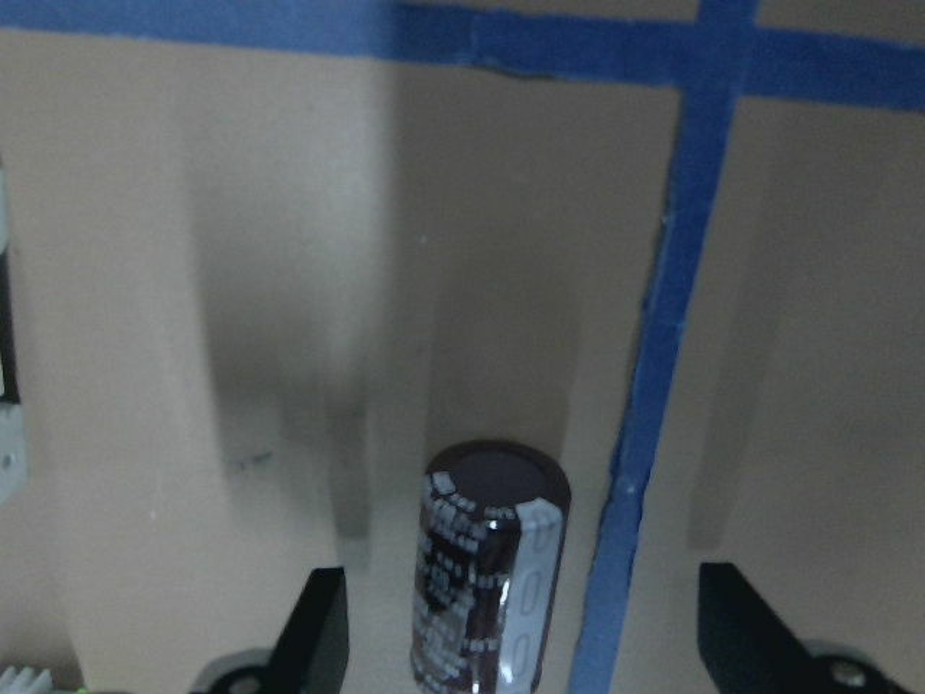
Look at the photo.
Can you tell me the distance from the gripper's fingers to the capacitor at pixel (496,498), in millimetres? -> 43
